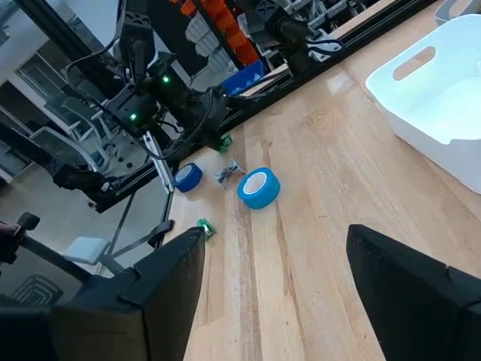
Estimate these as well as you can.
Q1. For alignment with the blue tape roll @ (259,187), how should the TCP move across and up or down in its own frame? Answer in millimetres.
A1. It's 11 mm to the right and 118 mm down.

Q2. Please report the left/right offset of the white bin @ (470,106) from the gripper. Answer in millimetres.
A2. Close to 256 mm to the right.

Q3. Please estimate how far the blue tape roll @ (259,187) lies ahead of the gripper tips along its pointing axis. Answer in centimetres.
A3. 34.9 cm.

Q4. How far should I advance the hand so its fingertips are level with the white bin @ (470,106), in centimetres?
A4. Around 29.1 cm to go.

